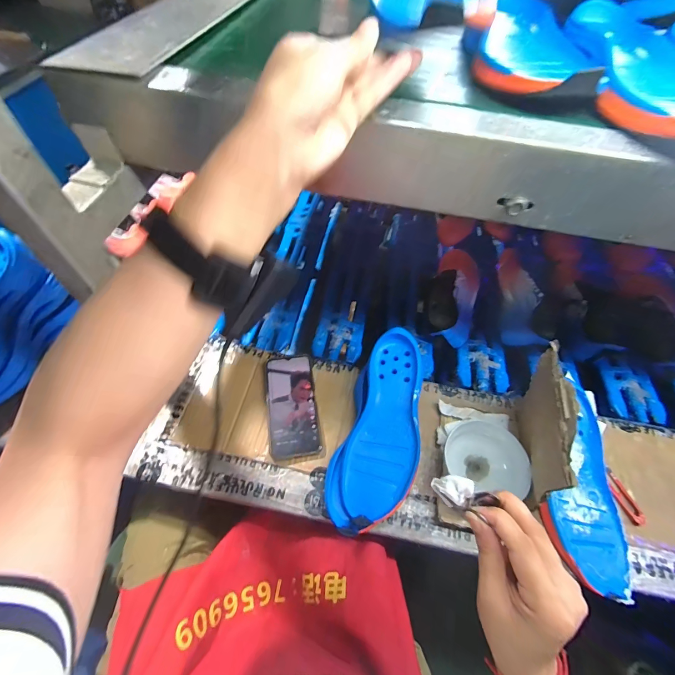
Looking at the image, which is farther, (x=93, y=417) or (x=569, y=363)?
(x=569, y=363)

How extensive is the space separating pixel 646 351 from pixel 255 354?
76.9 centimetres

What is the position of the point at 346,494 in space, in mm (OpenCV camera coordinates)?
(12, 204, 424)

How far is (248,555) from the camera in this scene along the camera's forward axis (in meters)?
0.491

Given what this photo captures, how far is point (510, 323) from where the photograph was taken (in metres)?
0.646

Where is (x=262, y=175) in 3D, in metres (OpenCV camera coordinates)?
(-0.043, -0.093, 0.187)

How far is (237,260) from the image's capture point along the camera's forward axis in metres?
0.197

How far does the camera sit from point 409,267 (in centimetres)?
76.0

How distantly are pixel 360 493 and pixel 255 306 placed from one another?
0.996ft

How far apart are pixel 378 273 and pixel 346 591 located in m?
0.587

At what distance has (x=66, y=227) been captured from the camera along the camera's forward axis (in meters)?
0.298

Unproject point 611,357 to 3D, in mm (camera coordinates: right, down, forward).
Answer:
(525, 38, 624)

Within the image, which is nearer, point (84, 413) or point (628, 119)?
point (84, 413)

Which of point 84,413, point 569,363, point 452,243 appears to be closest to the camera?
point 84,413

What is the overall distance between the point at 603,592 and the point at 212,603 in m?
0.485

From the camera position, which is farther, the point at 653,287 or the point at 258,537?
the point at 653,287

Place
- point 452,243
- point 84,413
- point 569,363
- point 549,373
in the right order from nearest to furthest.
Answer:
1. point 84,413
2. point 549,373
3. point 569,363
4. point 452,243

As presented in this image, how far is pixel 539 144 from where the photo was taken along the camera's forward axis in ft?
0.876

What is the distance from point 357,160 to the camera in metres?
0.296

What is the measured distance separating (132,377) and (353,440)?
32.2 cm

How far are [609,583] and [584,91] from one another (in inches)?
19.90

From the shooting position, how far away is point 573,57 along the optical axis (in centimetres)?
32.2

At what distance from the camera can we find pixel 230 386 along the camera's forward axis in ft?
1.756
